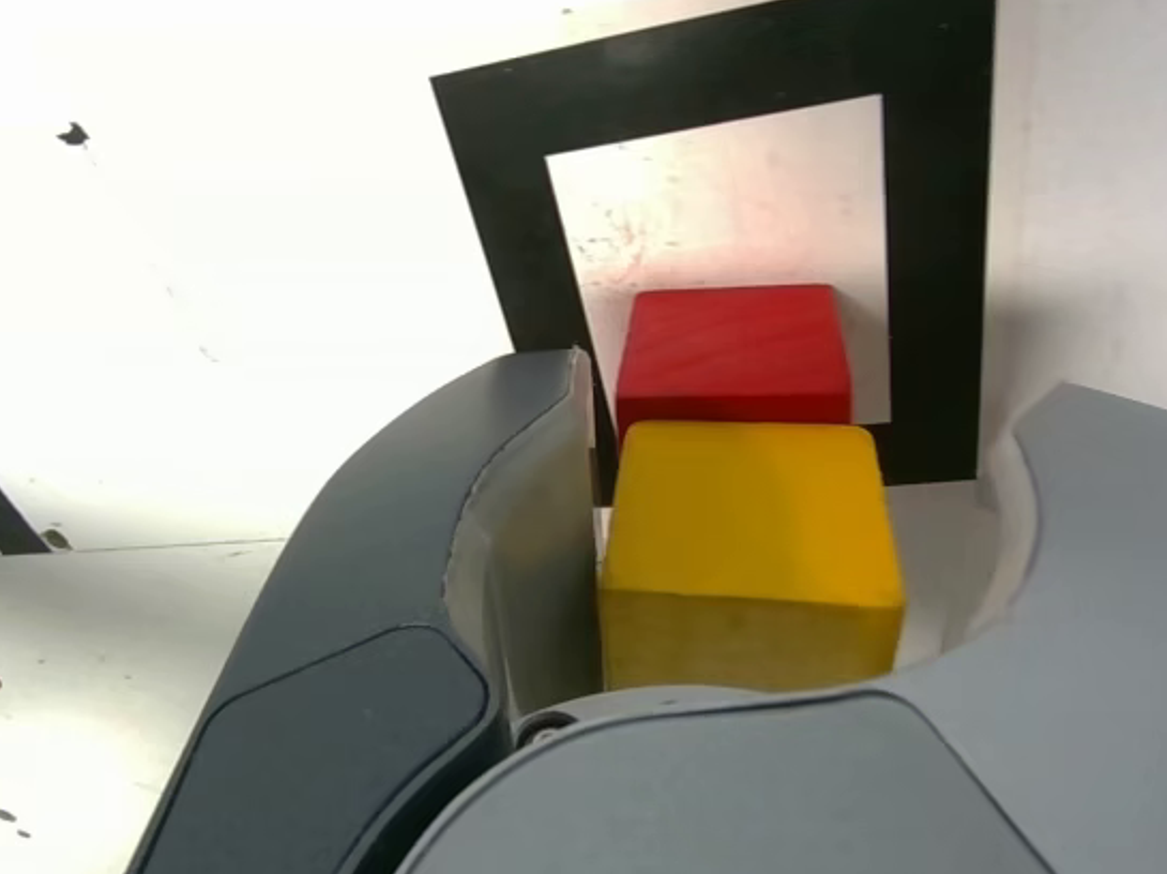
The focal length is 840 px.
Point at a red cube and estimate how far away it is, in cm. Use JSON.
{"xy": [709, 354], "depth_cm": 15.1}
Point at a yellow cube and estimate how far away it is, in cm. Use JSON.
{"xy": [748, 564], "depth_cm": 11.6}
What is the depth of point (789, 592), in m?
0.112
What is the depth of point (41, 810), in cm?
37.4
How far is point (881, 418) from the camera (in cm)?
18.2
